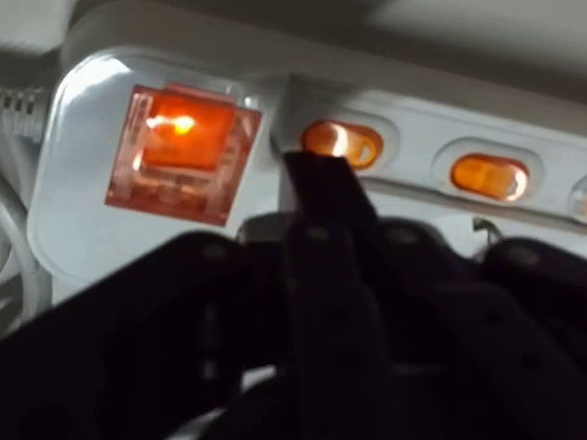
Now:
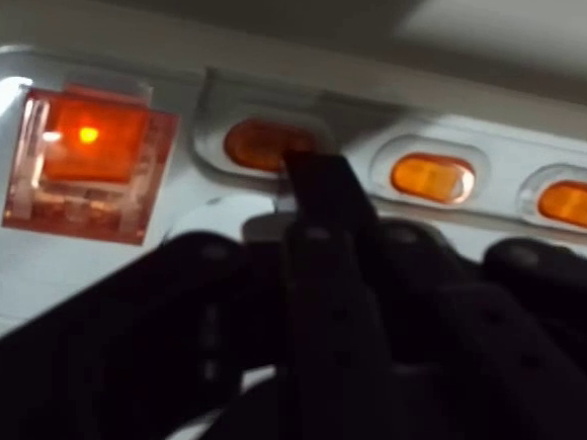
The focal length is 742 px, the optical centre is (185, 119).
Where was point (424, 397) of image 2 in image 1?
on the gripper
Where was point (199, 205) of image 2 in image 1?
hidden
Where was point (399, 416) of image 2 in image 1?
on the gripper
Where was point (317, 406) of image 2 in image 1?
on the gripper
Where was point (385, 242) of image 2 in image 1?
on the gripper
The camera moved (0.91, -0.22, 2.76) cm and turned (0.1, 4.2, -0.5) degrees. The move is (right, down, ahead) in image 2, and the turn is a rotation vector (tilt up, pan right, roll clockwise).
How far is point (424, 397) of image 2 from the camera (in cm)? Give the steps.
Match in image 1: it moves with the camera, so can't triangulate
Depth ~ 9.1 cm
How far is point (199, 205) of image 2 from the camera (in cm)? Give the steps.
Match in image 1: hidden, so can't triangulate
Depth ~ 16.9 cm
